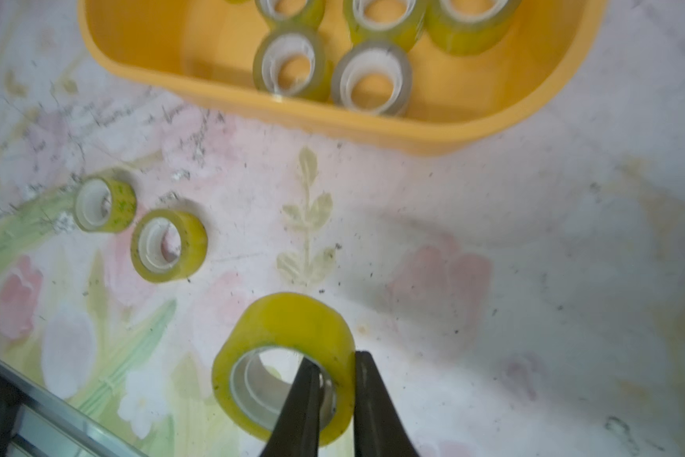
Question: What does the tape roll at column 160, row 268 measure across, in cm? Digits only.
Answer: 5.2

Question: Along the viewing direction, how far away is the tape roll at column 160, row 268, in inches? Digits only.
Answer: 7.2

